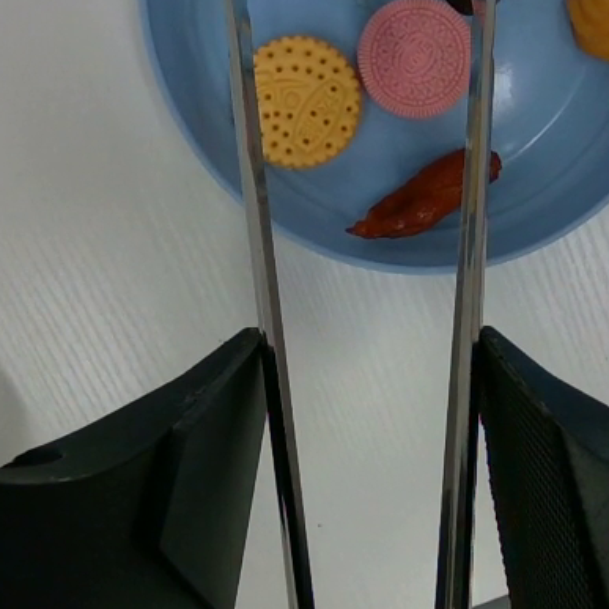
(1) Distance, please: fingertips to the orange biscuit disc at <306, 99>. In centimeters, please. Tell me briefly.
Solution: Something like 11.1 cm.
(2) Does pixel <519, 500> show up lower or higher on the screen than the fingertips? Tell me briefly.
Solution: In the picture, pixel <519, 500> appears lower than the fingertips.
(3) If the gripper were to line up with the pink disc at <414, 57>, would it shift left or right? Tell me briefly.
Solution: Right, as far as I can tell.
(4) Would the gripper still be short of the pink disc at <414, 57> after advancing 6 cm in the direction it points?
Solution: Yes
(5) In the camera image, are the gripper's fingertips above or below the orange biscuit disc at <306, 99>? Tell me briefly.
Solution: The gripper's fingertips appear below the orange biscuit disc at <306, 99> in the camera image.
